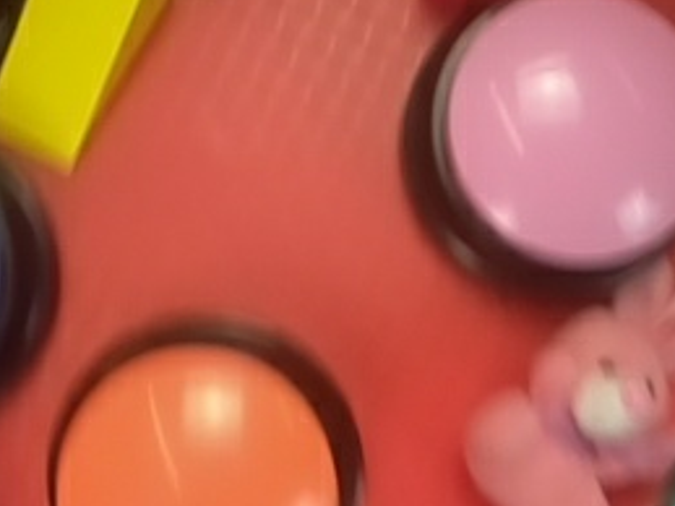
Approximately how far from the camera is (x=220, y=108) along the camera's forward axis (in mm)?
253

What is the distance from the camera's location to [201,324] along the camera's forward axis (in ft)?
0.795

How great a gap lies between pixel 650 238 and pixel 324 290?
0.298 feet

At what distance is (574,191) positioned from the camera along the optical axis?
22.0 cm

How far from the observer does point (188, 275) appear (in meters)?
0.250

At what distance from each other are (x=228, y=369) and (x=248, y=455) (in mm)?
22

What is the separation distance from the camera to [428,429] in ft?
0.815

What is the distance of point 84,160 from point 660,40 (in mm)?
163

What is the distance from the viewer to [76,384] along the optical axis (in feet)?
0.812

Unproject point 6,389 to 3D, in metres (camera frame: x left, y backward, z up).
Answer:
(0.095, -0.246, -0.039)

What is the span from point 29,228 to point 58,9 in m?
0.062

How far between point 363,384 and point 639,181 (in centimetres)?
9.5

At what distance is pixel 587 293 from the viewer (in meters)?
0.243

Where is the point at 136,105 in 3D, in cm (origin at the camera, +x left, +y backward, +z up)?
(5.9, -25.3, 4.3)

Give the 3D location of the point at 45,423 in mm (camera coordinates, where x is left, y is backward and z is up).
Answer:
(85, -248, -50)

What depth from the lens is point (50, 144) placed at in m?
0.248

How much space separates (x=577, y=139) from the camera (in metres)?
0.220

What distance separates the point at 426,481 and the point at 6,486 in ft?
0.399
